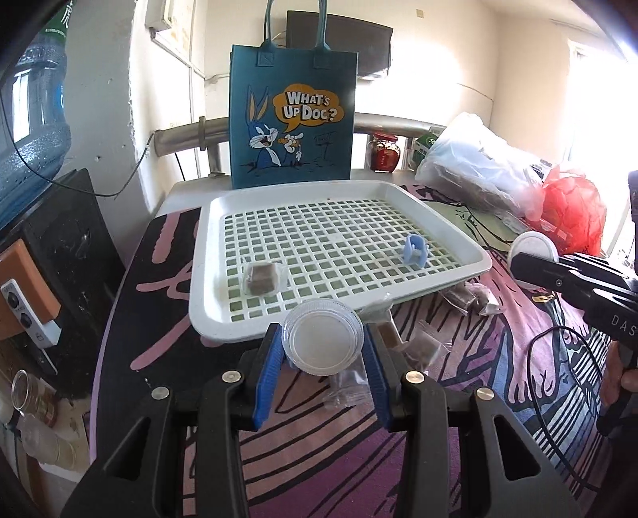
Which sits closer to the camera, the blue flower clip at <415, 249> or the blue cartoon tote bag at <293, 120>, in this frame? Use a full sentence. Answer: Of the blue flower clip at <415, 249> and the blue cartoon tote bag at <293, 120>, the shallower in depth is the blue flower clip.
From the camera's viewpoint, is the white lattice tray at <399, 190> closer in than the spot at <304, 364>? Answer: No.
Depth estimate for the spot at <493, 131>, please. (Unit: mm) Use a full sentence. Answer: From the lens, the spot at <493, 131> is about 1758 mm away.
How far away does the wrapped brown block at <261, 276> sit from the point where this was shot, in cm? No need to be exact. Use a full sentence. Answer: From the lens, the wrapped brown block at <261, 276> is about 21 cm away.
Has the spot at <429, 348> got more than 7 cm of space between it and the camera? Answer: Yes.
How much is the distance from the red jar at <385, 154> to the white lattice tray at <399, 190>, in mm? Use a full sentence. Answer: The red jar at <385, 154> and the white lattice tray at <399, 190> sit about 232 mm from each other.
